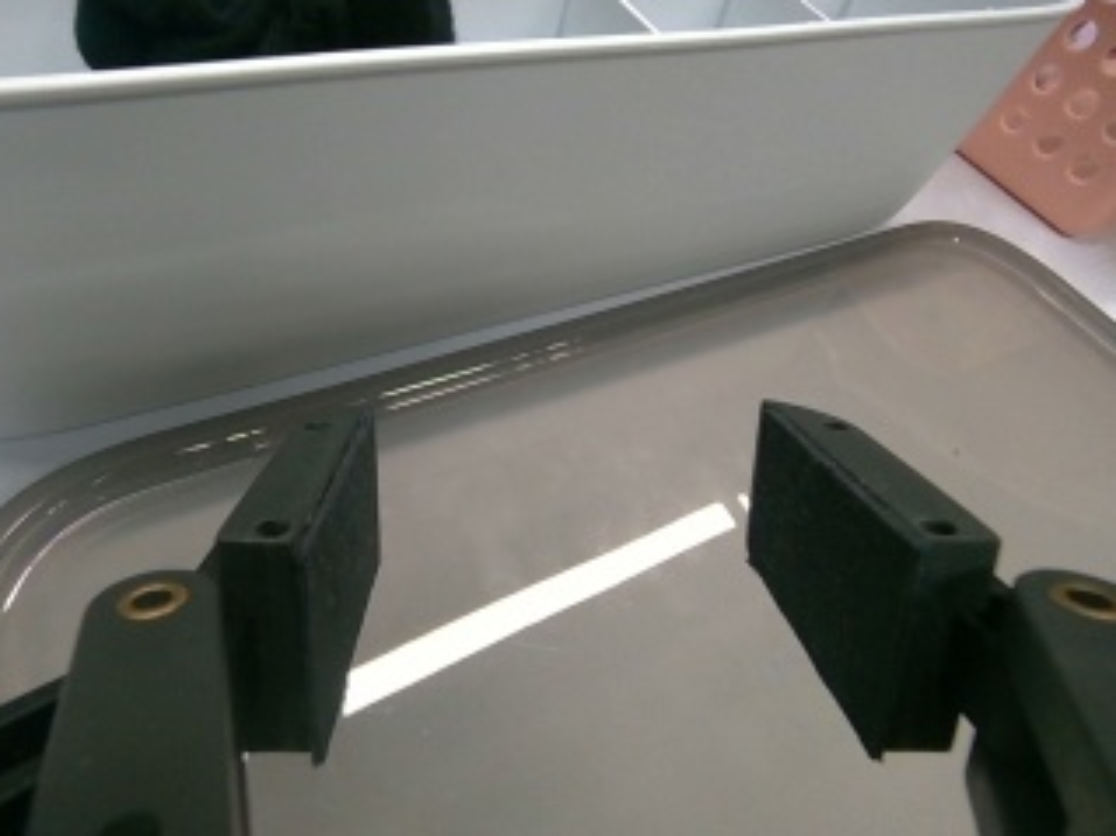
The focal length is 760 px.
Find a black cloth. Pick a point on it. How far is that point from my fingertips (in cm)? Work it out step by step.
Where the fingertips would meet: at (551, 466), depth ≈ 11.4 cm
Black cloth: at (134, 29), depth ≈ 12.0 cm
Ahead = object depth - fingertip depth = 12.0 - 11.4 = 0.6 cm
Right of the fingertips ≈ -6.6 cm
Down from the fingertips ≈ -6.9 cm
Straight-line distance = √(ahead² + right² + down²) = √(0.6² + (-6.6)² + (-6.9)²) = 9.6 cm
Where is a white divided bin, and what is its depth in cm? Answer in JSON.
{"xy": [68, 246], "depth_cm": 11.2}
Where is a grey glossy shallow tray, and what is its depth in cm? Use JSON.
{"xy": [624, 708], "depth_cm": 13.9}
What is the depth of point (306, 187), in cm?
12.3
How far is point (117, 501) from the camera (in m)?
0.143
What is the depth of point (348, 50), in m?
0.128
